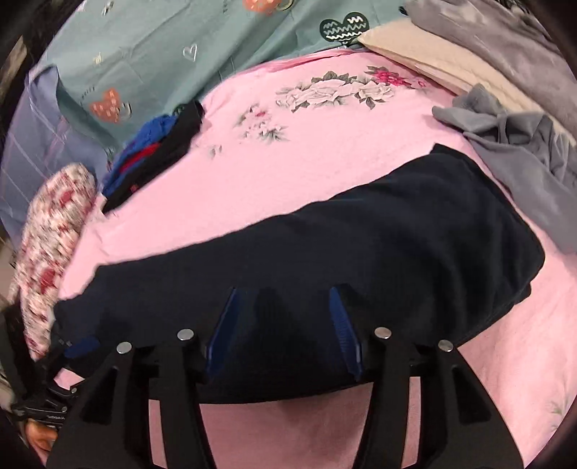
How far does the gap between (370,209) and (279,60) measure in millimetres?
518

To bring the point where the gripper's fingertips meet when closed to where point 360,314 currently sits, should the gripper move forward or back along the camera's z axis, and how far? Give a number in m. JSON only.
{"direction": "back", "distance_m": 0.043}

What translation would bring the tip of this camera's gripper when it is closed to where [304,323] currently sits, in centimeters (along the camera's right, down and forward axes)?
(1.0, 1.2, -1.4)

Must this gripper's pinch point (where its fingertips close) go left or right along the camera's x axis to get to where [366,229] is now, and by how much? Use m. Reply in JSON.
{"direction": "right", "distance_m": 0.048}

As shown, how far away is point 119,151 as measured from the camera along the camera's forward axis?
23.75 inches

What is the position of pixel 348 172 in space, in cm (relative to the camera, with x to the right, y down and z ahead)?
(5.9, -5.9, 19.8)

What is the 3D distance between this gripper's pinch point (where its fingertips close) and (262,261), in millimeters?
32

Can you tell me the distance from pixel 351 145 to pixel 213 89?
0.48m

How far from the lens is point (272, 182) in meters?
0.23

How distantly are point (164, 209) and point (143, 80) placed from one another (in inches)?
19.03

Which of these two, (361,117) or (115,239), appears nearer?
(361,117)

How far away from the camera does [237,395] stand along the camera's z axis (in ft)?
0.35

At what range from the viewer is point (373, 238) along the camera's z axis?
4.85 inches

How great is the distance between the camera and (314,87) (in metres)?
0.34

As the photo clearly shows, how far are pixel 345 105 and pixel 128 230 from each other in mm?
409

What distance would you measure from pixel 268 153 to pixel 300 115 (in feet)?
0.31

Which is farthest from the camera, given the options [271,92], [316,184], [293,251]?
[271,92]

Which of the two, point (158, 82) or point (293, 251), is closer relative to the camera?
point (293, 251)

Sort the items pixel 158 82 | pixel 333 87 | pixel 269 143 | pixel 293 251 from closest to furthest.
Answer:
1. pixel 293 251
2. pixel 269 143
3. pixel 333 87
4. pixel 158 82

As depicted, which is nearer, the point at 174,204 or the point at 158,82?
the point at 174,204

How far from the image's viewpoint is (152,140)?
0.38 m

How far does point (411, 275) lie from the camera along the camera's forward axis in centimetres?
10.3

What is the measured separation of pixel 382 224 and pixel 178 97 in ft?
2.15

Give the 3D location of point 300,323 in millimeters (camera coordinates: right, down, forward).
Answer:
(8, 49, 117)

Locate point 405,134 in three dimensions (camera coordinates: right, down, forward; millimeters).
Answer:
(134, -112, 203)

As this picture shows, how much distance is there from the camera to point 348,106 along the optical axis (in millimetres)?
272

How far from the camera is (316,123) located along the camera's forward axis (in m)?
0.27
